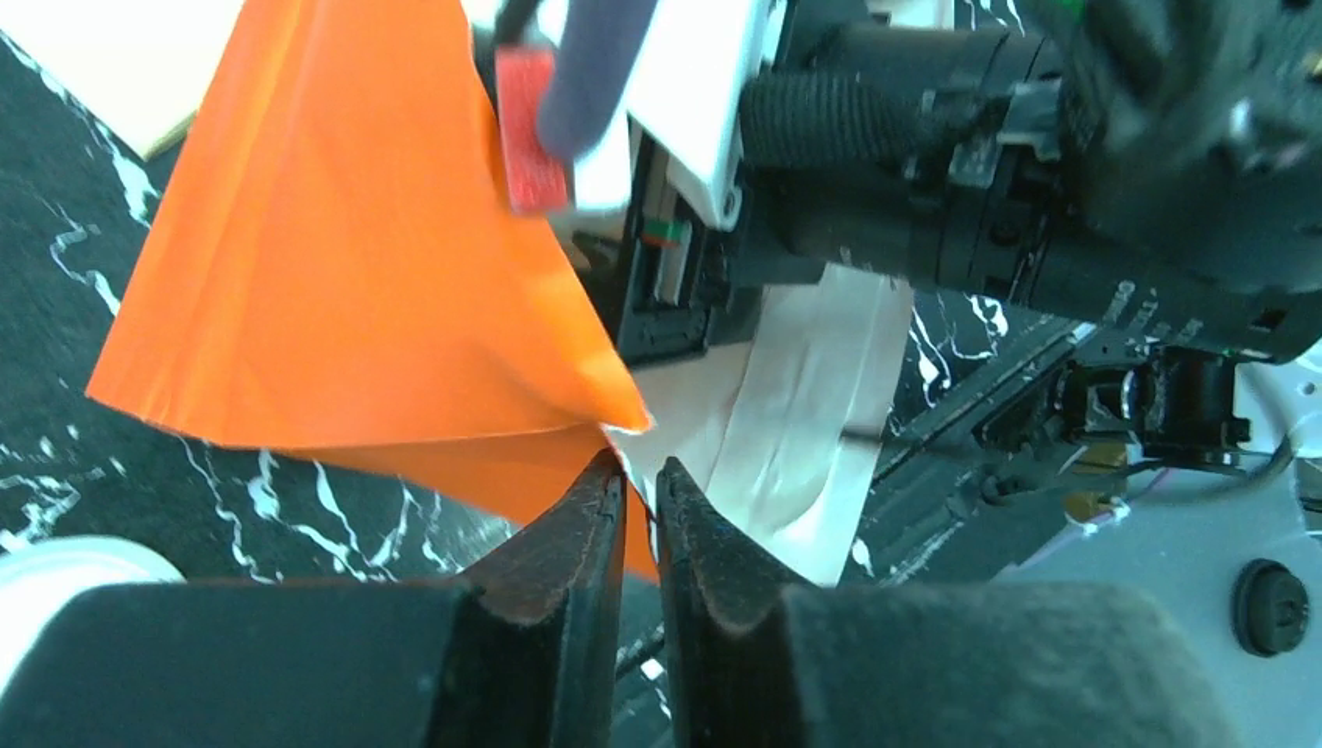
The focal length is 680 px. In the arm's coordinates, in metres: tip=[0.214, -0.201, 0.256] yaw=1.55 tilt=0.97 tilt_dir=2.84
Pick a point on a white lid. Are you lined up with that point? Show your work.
White lid: at (61, 568)
Going straight down, the gripper lands at: (478, 429)
Error right in the picture ≈ -0.178 m
Error up in the picture ≈ -0.056 m
Picture right, in the arm's axes = (cos(yaw), sin(yaw)) = (cos(1.55), sin(1.55)) = (0.021, 1.000)
Picture up, in the arm's axes = (-sin(yaw), cos(yaw)) = (-1.000, 0.021)
Move = error right · picture right + error up · picture up = -0.178 · (0.021, 1.000) + (-0.056) · (-1.000, 0.021) = (0.052, -0.179) m
New position = tip + move = (0.214, -0.201) + (0.052, -0.179) = (0.266, -0.380) m
Length of the move = √(0.052² + (-0.179)²) = 0.186 m
Lined up (within 0.02 m)? 0.186 ≥ 0.02, so no
